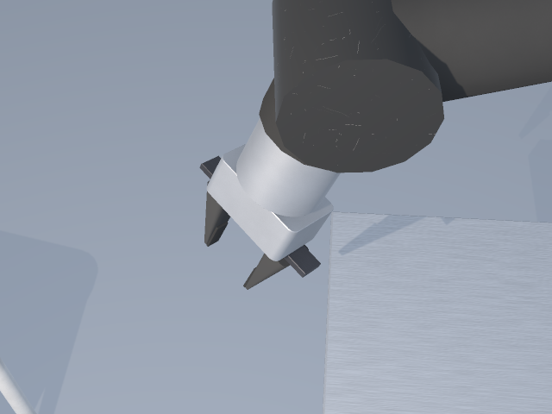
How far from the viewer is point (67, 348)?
5.265 ft

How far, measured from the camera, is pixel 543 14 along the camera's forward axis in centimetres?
48.9

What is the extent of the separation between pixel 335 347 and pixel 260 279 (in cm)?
16.3

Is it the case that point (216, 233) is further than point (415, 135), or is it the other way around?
point (216, 233)

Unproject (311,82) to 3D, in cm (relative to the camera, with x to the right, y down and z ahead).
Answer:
(2.2, -7.5, 49.5)

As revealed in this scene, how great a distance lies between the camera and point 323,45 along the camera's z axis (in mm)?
497

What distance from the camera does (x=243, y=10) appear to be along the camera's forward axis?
2194mm

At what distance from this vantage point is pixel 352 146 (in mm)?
543

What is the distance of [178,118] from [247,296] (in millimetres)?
524

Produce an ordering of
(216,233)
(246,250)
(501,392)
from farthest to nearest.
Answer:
1. (246,250)
2. (501,392)
3. (216,233)

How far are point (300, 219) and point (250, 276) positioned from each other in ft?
0.318

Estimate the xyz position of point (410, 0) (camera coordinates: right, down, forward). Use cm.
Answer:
(8.4, -13.0, 51.4)

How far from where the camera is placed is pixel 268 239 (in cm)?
64.1

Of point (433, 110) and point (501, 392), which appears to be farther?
point (501, 392)

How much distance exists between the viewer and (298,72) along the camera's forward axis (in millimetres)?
500

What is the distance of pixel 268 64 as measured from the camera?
2.070 m

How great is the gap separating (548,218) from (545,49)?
1347 mm

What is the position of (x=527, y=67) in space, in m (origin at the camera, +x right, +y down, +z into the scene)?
(0.156, -0.086, 0.507)

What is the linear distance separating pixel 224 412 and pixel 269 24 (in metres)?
1.077

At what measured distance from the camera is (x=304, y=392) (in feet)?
5.060

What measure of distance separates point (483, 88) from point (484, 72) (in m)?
0.016

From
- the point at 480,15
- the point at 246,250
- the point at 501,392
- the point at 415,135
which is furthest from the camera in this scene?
the point at 246,250
